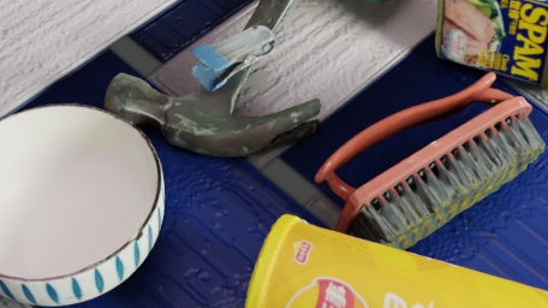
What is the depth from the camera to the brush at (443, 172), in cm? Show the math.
Edge pixels: (335, 229), (528, 101)
Real span parallel to the image plane: about 14.0 cm
Span in pixels = sqrt((528 - 335)^2 + (229 - 101)^2) = 232 px
Focal length: about 1100 px
Depth = focal length * real span / span in pixels = 1100 * 14.0 / 232 = 66.4 cm
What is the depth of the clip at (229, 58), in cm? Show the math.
Edge pixels: (194, 77), (266, 26)
Real span parallel to the image plane: about 5.5 cm
Span in pixels = sqrt((266 - 194)^2 + (77 - 26)^2) = 88 px
Depth = focal length * real span / span in pixels = 1100 * 5.5 / 88 = 68.8 cm
